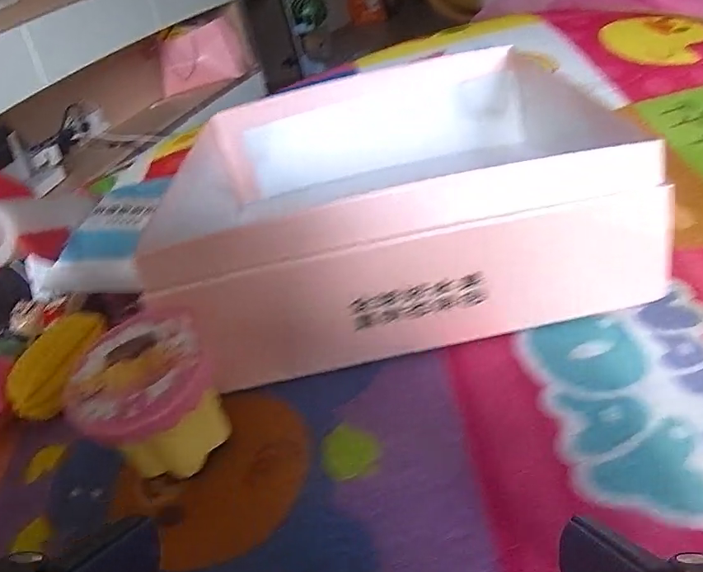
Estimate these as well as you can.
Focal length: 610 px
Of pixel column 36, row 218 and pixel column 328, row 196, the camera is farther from pixel column 328, row 196.
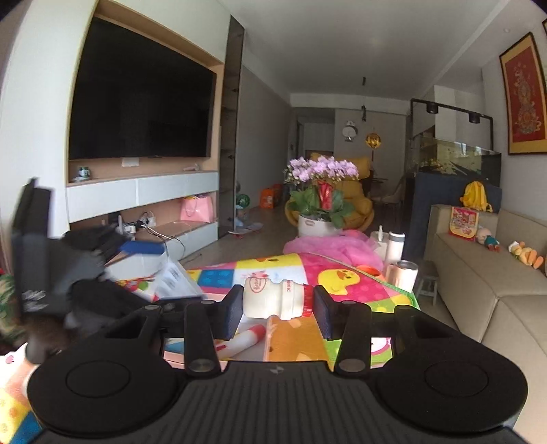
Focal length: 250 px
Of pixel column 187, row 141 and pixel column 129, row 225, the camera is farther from pixel column 187, row 141.
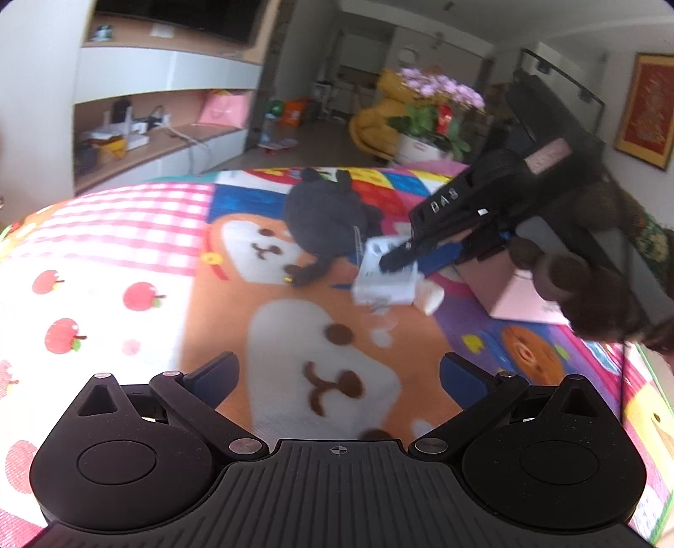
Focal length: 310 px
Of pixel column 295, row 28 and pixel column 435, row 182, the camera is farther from pixel column 295, row 28.
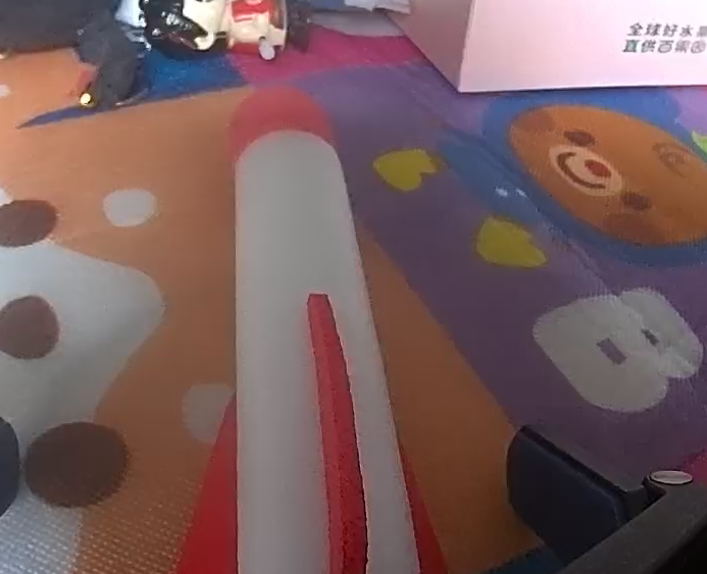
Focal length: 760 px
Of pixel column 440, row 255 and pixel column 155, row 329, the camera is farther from pixel column 440, row 255.
